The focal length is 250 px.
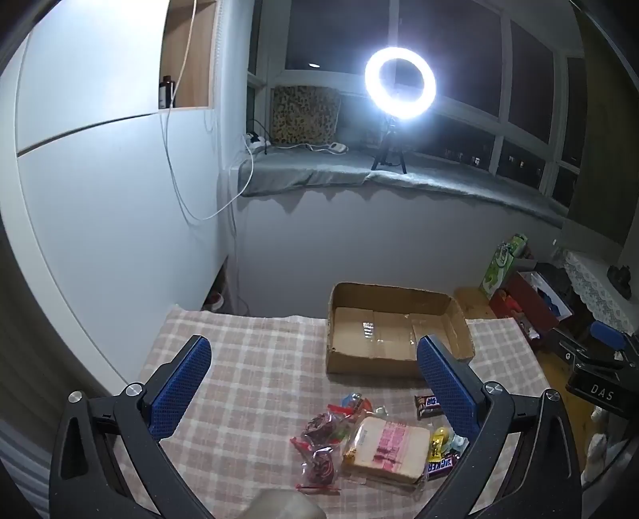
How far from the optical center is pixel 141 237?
353mm

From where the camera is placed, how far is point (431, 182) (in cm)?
72.7

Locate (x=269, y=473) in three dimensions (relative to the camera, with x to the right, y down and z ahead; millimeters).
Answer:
(-59, 272, 233)

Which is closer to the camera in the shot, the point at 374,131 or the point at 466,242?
the point at 466,242

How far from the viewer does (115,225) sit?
0.909 ft

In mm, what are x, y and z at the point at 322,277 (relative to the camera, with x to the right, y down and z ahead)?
(29, 46, 941)

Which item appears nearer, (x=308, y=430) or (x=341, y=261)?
(x=308, y=430)

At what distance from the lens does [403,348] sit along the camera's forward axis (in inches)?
16.50

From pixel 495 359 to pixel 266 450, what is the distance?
467mm

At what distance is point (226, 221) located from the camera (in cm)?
79.2

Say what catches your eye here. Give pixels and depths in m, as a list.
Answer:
- pink label (385, 448): 0.238 m

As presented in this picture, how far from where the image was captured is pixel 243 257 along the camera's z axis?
2.923 feet

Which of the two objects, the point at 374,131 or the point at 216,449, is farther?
the point at 374,131

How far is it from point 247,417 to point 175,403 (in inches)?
11.52

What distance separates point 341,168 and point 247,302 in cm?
65.6

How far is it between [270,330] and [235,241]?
50.0 centimetres

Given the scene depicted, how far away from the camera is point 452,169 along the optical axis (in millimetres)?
1074

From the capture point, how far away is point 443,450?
24.7 cm
